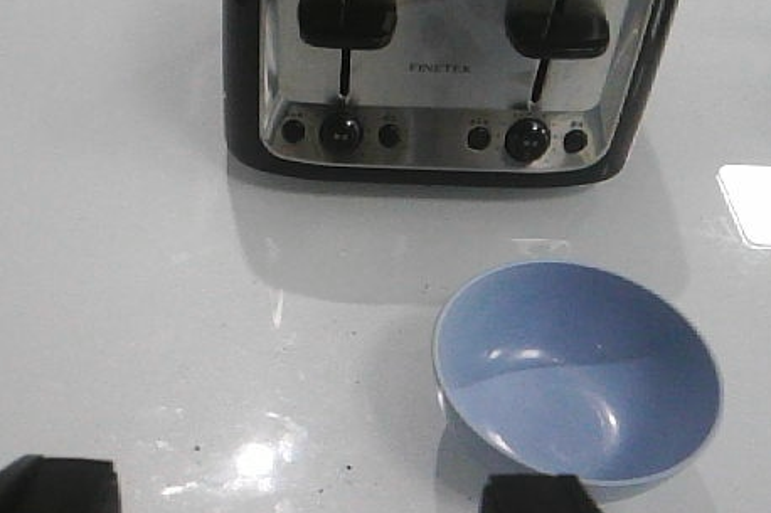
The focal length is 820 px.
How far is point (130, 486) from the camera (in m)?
0.407
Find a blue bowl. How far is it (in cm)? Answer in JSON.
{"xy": [566, 365], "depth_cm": 44.7}
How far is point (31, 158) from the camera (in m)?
0.567
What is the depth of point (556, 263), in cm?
43.2
